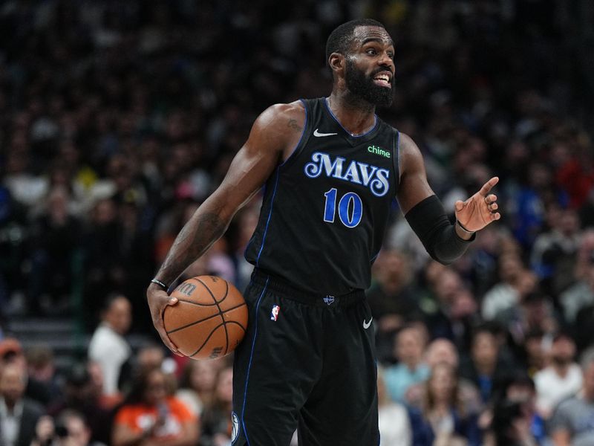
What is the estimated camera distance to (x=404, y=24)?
3017 centimetres

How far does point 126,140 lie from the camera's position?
948 inches

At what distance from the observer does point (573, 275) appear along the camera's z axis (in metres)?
21.6

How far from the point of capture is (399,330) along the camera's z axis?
18292 mm

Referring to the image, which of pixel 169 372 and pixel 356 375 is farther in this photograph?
pixel 169 372

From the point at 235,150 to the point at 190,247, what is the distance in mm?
15521

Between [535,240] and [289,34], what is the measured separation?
7.29 metres

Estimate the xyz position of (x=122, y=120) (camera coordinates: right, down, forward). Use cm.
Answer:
(-224, -132, 2469)

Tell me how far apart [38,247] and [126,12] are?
9028mm

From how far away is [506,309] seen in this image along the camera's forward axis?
20542 mm

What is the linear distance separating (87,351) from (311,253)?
464 inches

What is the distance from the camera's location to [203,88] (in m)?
27.2

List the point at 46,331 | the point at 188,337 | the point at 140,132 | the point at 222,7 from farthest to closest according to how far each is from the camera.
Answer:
the point at 222,7, the point at 140,132, the point at 46,331, the point at 188,337

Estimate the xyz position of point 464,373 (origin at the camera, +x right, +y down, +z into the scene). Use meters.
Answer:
(1.62, 1.45, 18.56)

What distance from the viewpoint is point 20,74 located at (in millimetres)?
26497

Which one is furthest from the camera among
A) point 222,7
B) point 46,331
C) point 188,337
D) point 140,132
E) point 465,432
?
point 222,7

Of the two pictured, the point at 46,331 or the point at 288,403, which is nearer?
the point at 288,403

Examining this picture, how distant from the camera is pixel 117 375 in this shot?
18.2 meters

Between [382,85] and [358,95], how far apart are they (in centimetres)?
16

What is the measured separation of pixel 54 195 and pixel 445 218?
12391 mm

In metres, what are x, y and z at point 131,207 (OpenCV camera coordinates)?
(-1.84, -0.17, 21.34)

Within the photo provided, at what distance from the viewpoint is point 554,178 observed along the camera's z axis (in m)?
25.5

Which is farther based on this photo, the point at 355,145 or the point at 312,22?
the point at 312,22
